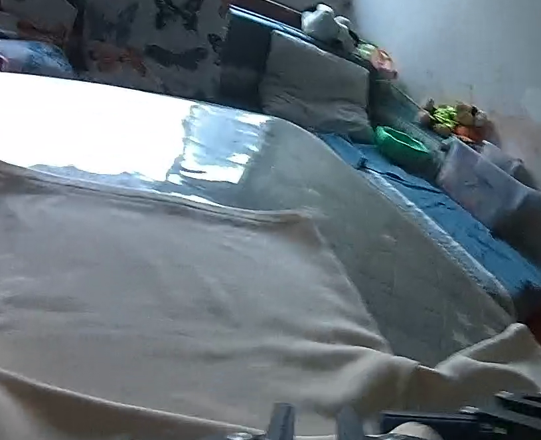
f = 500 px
Prompt: i need the depth for the point at x=207, y=376
[centimetres]
Response: 24.2 centimeters

Prompt: What's the distance from my viewpoint to the point at x=504, y=59 in centimetres?
Response: 217.3 centimeters

Prompt: What is the depth value of the point at x=48, y=23 in centimetres?
Response: 154.6 centimeters

Prompt: What depth does the camera see the point at x=289, y=203 at in centimetres?
Response: 49.4 centimeters

Prompt: I'd like the distance from the camera to the point at x=424, y=289. [centimetres]
Response: 45.4 centimeters

Prompt: Can you tell how far the point at x=141, y=10 is from the camera in centimetres?
Response: 172.2 centimeters

